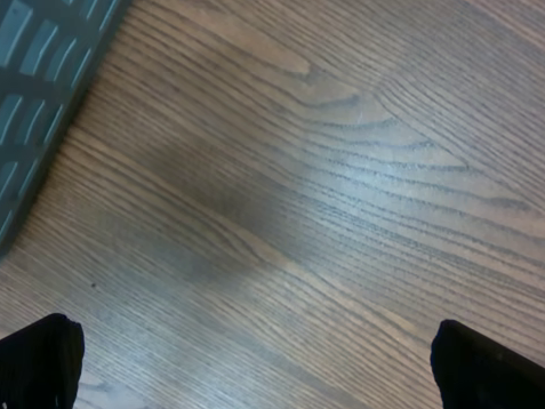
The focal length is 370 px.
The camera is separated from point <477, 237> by 277 mm.
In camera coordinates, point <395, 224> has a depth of 274 mm.
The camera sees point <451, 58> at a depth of 262 mm.
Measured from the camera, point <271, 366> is 285 mm away.
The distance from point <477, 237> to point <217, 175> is 195 mm.
